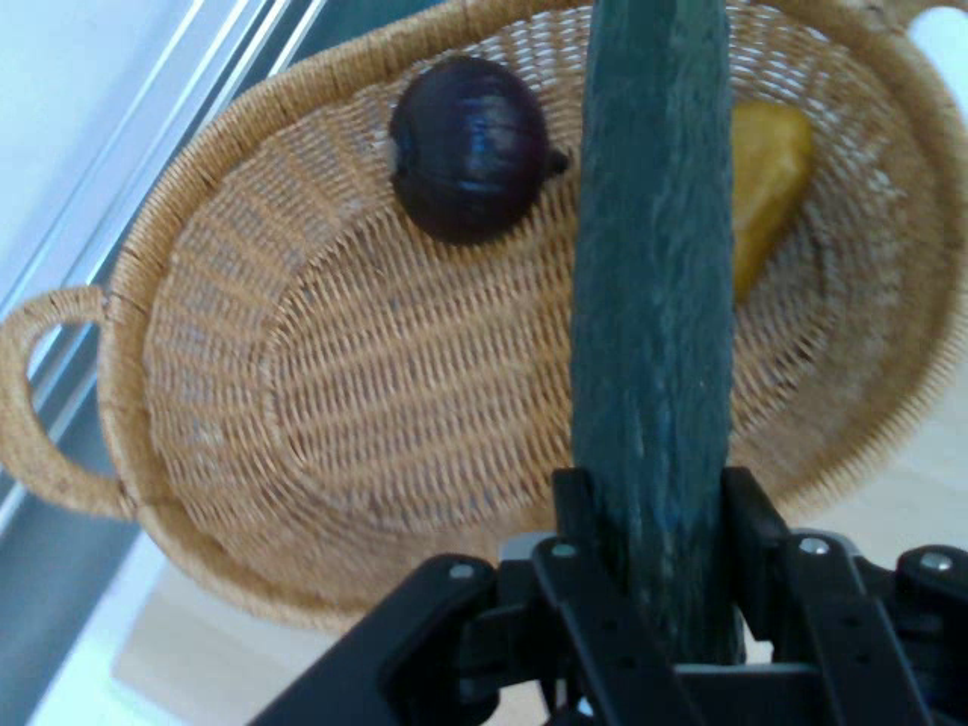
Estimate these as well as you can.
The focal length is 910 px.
Query: What's the z-distance of the wicker basket near (335, 386) from the camera? [millimetres]
Result: 447
Query: What's the z-distance of the dark purple onion near (475, 158) from the camera? [millimetres]
Result: 391
Query: What's the z-distance of the brownish-yellow potato near (772, 132) from the camera? [millimetres]
Result: 374
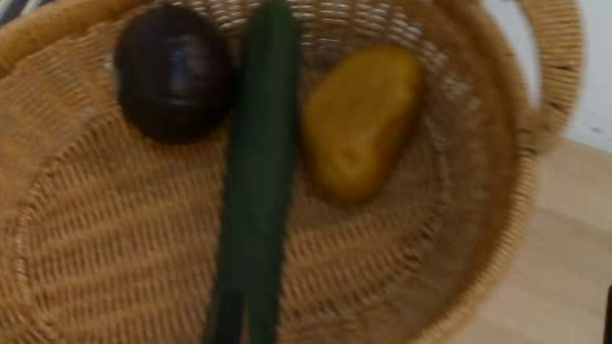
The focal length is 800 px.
Query: What's the z-distance of the brownish-yellow potato near (359, 120) from the camera? [millimetres]
Result: 438
Query: What's the z-distance of the long dark green cucumber near (264, 124) from the camera? [millimetres]
Result: 448
Query: What's the z-distance of the wicker basket near (52, 234) from the camera? [millimetres]
Result: 511
